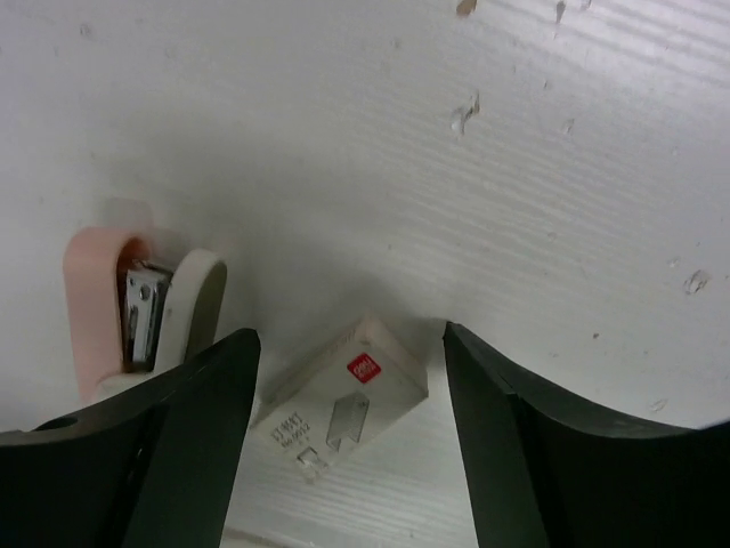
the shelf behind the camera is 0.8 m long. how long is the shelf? 0.8 m
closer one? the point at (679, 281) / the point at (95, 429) the point at (95, 429)
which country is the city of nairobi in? kenya
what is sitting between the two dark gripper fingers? a small box with a red label is between the gripper fingers.
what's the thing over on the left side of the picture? it's a small pink and white stapler.
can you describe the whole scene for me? a camera looks down at a scuffed white surface with a few chips and marks on it. two dark gripper fingers reach in from the bottom around a small pale box, and a pink and white stapler sits off to the left.
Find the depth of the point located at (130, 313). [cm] 13.2 centimeters
